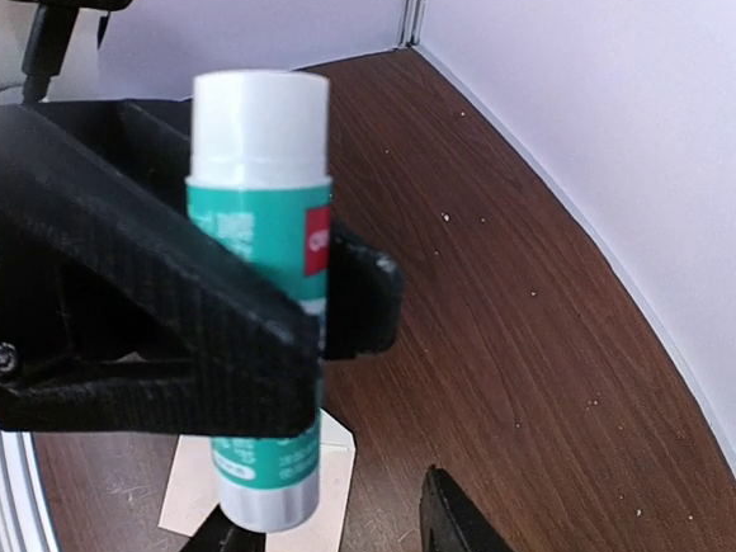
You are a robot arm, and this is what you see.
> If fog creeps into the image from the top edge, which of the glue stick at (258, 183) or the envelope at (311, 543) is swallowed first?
The glue stick.
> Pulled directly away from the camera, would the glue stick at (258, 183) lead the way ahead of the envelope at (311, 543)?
No.
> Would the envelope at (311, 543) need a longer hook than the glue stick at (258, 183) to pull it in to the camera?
Yes.
